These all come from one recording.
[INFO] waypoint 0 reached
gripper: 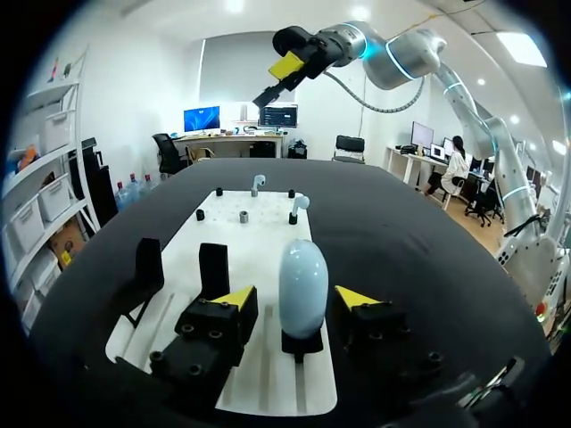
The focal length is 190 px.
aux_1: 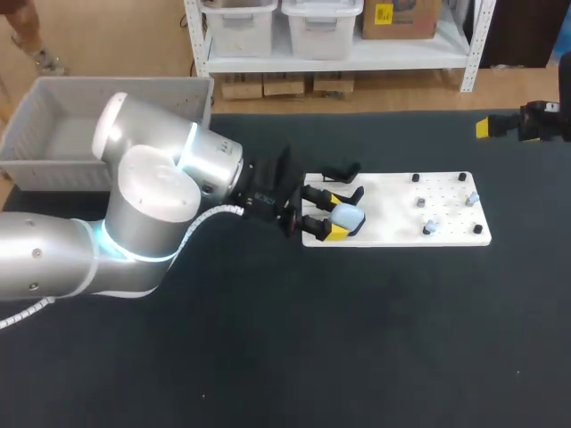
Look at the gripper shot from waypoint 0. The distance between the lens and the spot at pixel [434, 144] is 2.0 m.
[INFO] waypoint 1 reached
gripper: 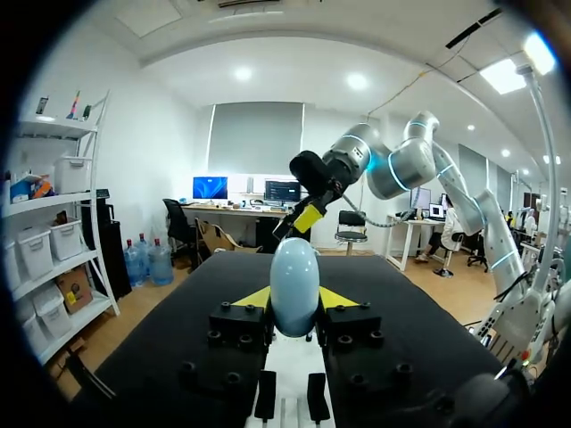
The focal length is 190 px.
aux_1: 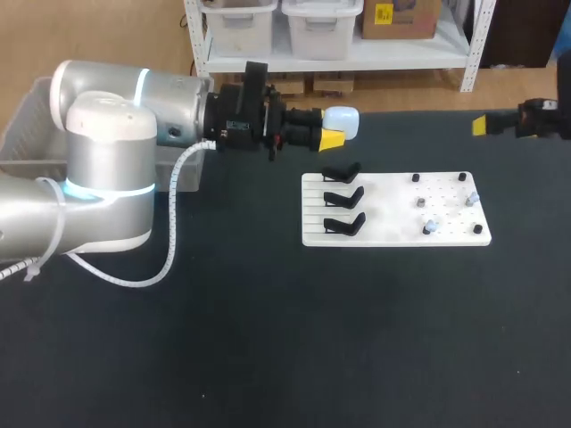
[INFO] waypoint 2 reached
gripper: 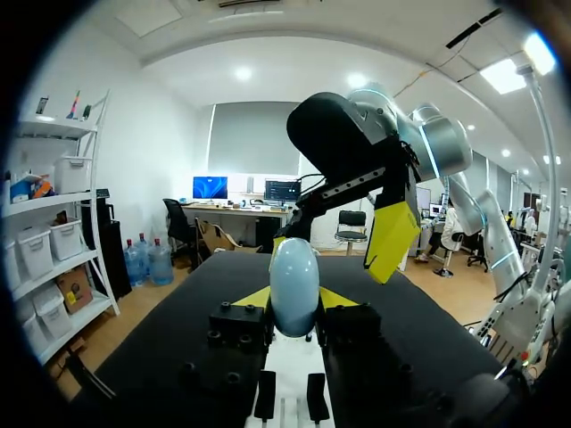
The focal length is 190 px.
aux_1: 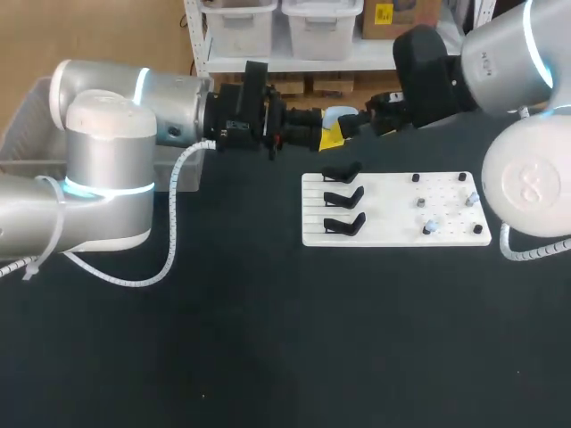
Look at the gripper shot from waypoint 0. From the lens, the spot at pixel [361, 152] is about 1.9 m away.
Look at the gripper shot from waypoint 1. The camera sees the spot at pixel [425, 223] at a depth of 2.0 m.
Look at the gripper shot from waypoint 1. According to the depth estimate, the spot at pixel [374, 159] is 0.4 m from the camera.
